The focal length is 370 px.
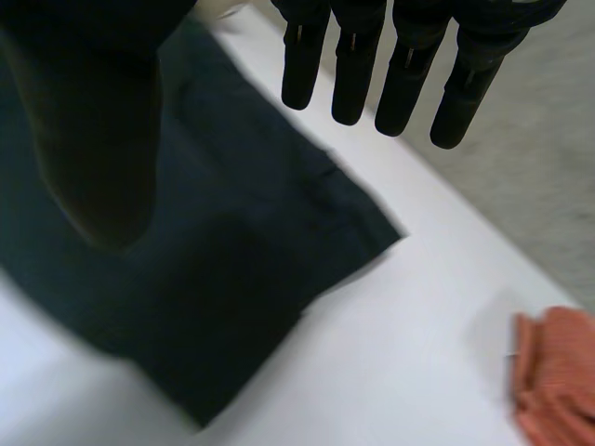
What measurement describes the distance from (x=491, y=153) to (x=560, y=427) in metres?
0.445

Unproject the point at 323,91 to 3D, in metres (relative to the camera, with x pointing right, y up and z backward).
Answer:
(0.051, 0.230, -0.653)

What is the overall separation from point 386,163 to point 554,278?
0.351 metres

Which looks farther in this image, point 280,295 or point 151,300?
point 280,295

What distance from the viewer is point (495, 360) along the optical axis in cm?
36.2

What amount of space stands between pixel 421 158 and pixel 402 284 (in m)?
0.389

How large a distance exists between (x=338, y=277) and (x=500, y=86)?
0.474 m

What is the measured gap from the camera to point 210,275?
250 mm

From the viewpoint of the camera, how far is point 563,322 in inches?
15.35

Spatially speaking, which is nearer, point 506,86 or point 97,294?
point 97,294

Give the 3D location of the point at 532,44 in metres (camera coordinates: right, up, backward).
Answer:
(0.360, 0.266, -0.548)

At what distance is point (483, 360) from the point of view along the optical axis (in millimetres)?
351

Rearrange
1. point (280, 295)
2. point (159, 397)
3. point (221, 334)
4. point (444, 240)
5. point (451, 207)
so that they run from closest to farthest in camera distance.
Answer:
point (159, 397), point (221, 334), point (280, 295), point (444, 240), point (451, 207)

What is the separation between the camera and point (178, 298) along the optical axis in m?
0.228

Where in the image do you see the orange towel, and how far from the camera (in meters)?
[557,372], 0.306 meters

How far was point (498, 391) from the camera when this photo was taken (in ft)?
1.087

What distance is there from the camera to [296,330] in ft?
0.859

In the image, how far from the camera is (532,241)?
61.6cm
